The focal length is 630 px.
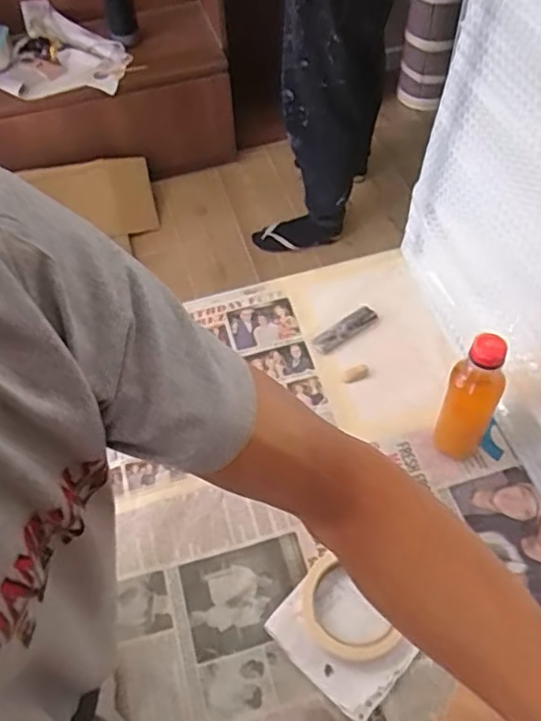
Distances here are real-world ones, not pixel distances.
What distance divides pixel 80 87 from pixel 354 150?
0.966 metres

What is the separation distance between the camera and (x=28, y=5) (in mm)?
2054

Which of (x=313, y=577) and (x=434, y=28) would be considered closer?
(x=313, y=577)

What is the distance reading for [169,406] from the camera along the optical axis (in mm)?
285

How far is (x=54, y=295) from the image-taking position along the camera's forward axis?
0.235 m

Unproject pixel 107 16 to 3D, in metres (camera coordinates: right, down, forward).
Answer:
(-0.531, -1.125, 2.027)

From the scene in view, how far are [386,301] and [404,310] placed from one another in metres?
0.027

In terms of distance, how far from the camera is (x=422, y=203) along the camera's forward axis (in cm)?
76.8

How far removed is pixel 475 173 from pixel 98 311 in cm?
52.1

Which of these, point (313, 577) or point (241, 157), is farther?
point (241, 157)

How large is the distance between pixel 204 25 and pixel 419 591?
7.143 feet

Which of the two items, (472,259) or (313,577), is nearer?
(313,577)

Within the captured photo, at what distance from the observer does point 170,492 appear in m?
0.677

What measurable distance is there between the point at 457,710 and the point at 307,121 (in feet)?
4.893

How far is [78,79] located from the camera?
6.675 ft

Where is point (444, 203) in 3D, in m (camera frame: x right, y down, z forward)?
(0.199, -0.180, 0.726)

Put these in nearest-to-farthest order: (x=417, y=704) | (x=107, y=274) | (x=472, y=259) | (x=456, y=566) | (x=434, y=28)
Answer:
(x=107, y=274)
(x=456, y=566)
(x=417, y=704)
(x=472, y=259)
(x=434, y=28)

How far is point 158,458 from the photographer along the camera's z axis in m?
0.297

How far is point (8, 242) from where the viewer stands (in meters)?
0.225

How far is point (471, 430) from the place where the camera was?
0.646 m

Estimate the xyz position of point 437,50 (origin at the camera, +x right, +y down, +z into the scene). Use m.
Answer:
(0.567, -1.057, 2.143)

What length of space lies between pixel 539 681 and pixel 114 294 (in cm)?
26.4

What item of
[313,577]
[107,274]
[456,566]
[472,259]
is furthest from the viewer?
[472,259]
